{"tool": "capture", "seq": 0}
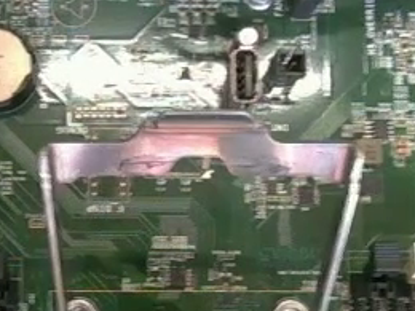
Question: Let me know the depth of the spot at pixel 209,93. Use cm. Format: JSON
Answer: {"value_cm": 17.7}

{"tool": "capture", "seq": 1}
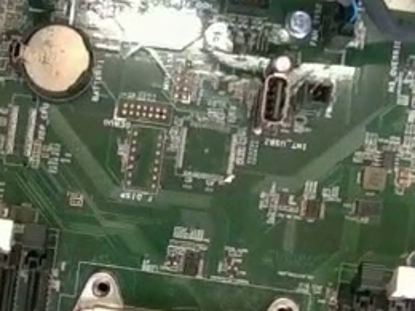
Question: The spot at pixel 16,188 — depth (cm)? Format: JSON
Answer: {"value_cm": 19.0}

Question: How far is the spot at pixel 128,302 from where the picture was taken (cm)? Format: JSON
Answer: {"value_cm": 18.8}

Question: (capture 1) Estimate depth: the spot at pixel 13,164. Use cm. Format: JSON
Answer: {"value_cm": 19.1}

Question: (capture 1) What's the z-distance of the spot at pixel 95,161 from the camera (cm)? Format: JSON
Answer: {"value_cm": 19.3}

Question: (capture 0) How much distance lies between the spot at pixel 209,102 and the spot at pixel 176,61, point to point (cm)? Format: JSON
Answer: {"value_cm": 1.5}

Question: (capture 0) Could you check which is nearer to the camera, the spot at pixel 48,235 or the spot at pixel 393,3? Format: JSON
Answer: {"value": "spot at pixel 48,235"}

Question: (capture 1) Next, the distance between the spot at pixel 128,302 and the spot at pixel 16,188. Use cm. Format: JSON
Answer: {"value_cm": 4.9}

